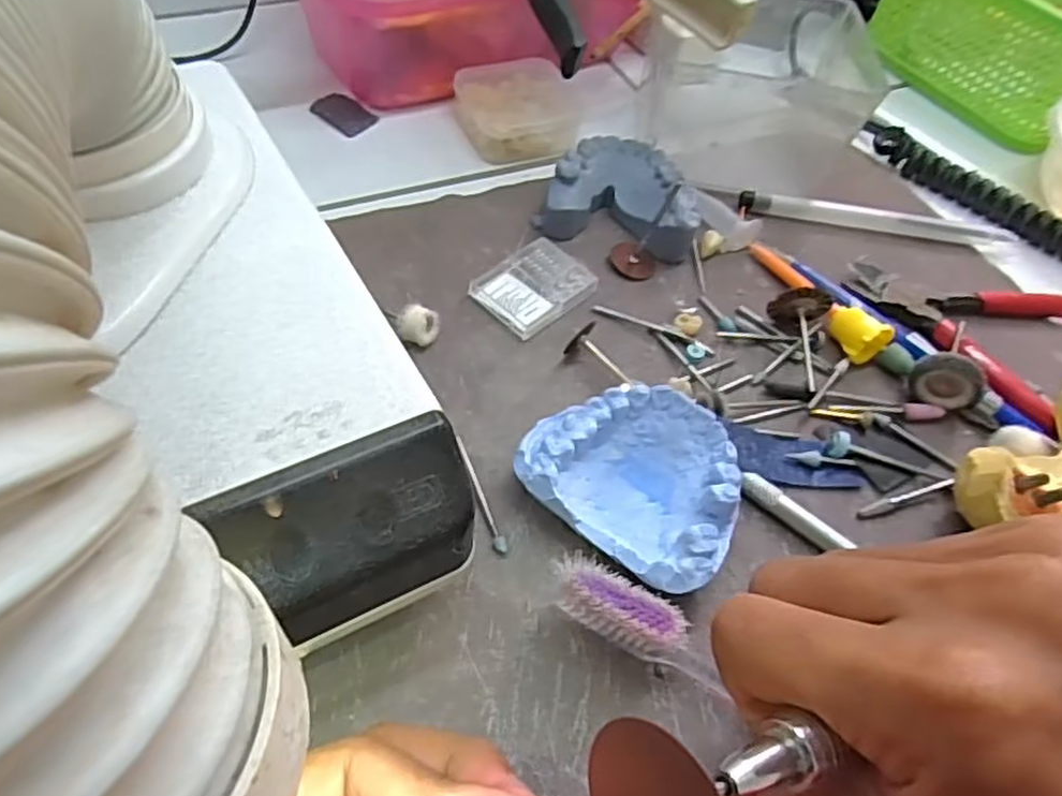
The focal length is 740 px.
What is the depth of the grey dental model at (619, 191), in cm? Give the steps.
Edge pixels: (547, 187), (701, 218)
Real size ≈ 7.1 cm
Size in pixels = √((701 − 547)² + (218 − 187)²) = 157 px
Depth = focal length × real size / size in pixels = 740 × 7.1 / 157 = 33.5 cm
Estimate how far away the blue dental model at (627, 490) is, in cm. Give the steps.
Edge pixels: (532, 427), (722, 566)
Real size ≈ 7.7 cm
Size in pixels = √((722 − 532)² + (566 − 427)²) = 235 px
Depth = focal length × real size / size in pixels = 740 × 7.7 / 235 = 24.2 cm
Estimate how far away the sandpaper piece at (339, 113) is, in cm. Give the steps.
Edge pixels: (319, 97), (367, 130)
Real size ≈ 2.9 cm
Size in pixels = √((367 − 319)² + (130 − 97)²) = 58 px
Depth = focal length × real size / size in pixels = 740 × 2.9 / 58 = 37.0 cm
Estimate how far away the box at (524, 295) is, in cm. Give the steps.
Edge pixels: (492, 316), (574, 257)
Real size ≈ 4.2 cm
Size in pixels = √((574 − 492)² + (316 − 257)²) = 101 px
Depth = focal length × real size / size in pixels = 740 × 4.2 / 101 = 30.8 cm
